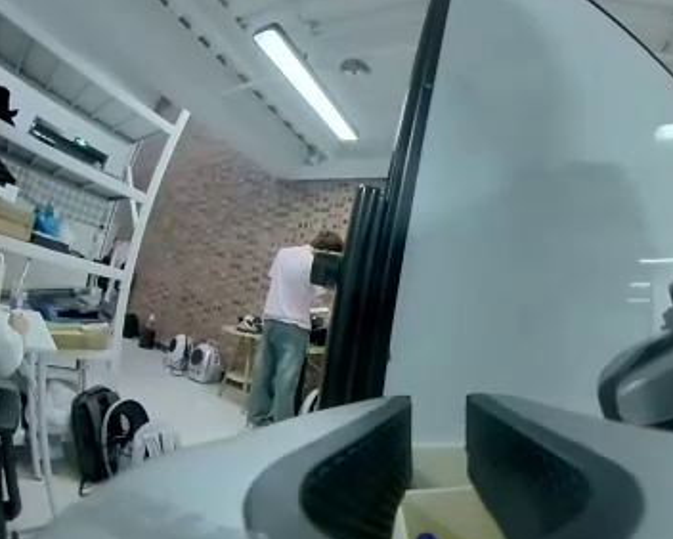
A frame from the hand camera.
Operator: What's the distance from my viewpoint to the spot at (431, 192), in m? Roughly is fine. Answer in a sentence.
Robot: The camera sees the spot at (431, 192) at a depth of 0.19 metres.
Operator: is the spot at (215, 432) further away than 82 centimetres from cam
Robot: yep
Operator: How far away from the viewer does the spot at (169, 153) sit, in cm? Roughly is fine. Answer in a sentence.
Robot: From where the picture was taken, the spot at (169, 153) is about 158 centimetres away.
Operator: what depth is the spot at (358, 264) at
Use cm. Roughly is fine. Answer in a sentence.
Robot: The spot at (358, 264) appears at a camera distance of 18 centimetres.
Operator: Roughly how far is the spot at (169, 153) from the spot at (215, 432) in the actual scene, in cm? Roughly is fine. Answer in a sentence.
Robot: The spot at (215, 432) lies at a distance from the spot at (169, 153) of about 186 centimetres.
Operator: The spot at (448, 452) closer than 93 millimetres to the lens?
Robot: nope
